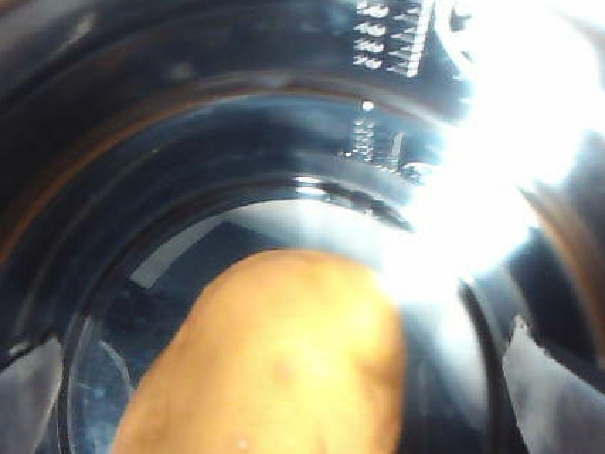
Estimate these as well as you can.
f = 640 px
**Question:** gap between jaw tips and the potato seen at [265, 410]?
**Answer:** approx 1.5 centimeters

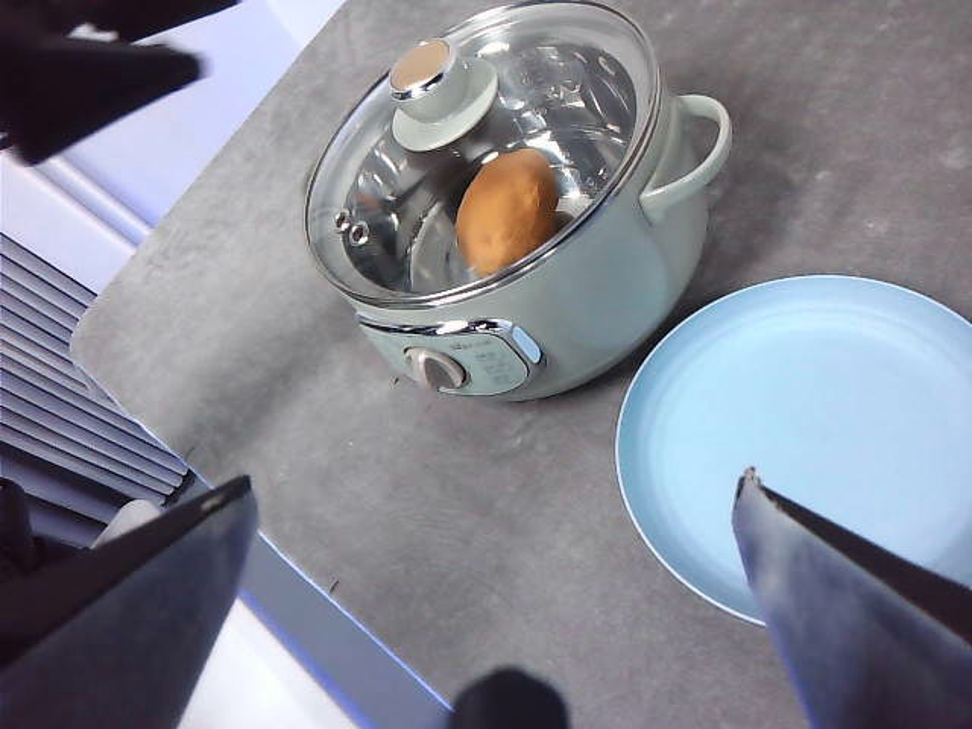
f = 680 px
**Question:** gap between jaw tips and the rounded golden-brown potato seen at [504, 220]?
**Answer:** approx 31.8 centimeters

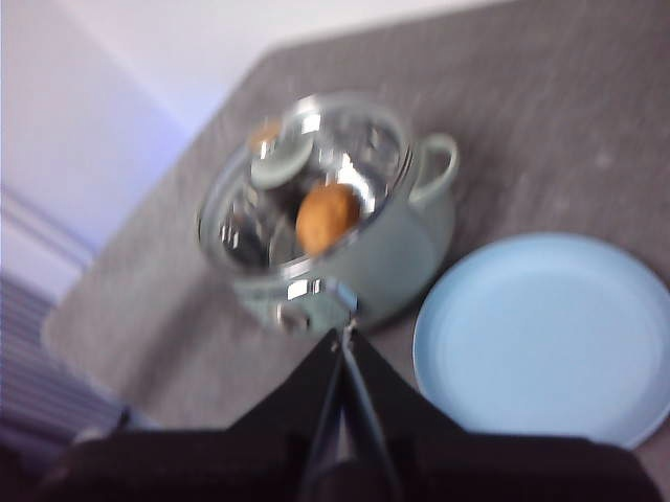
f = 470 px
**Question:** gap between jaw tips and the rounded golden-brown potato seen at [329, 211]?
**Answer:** approx 33.9 centimeters

